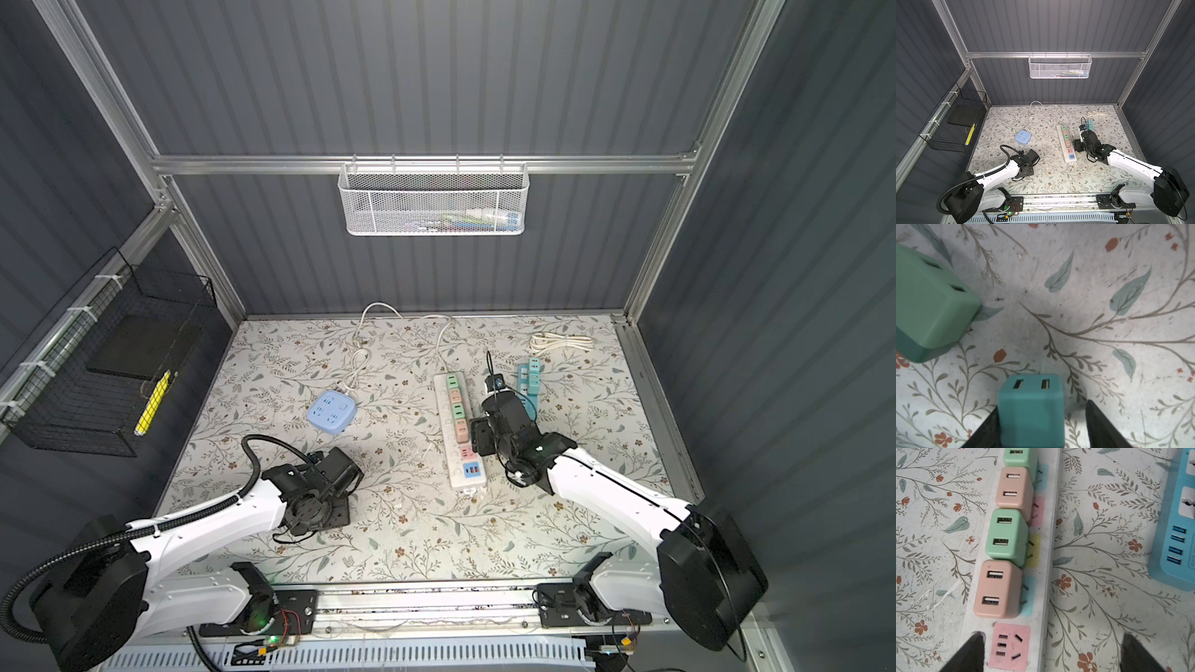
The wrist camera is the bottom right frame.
Question: How far is the power strip at column 1052, row 497 from the end of the gripper fingers?
Answer: 15.5 cm.

